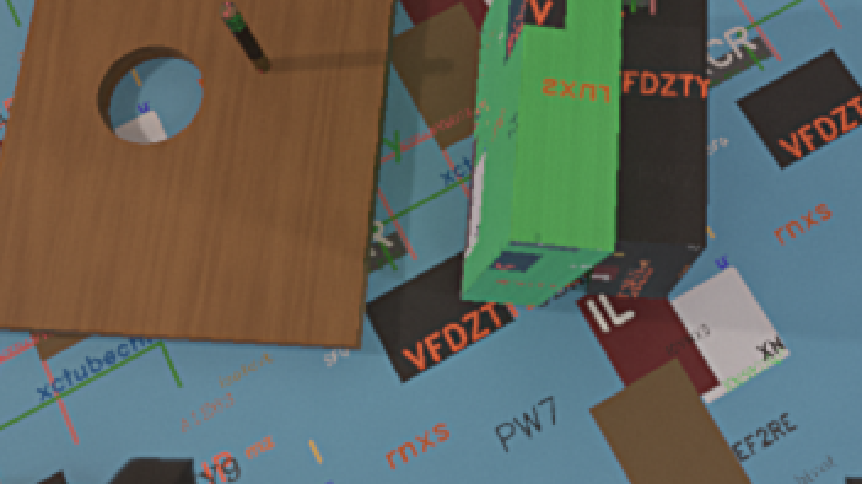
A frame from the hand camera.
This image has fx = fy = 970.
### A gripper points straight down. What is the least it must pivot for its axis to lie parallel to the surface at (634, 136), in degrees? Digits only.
90

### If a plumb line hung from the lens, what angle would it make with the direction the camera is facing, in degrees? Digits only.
14

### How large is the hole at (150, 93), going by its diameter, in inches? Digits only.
1.9

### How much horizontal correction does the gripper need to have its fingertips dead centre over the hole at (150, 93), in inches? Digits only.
9.2

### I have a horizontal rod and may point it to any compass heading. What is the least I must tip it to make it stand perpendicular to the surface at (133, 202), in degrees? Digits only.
90

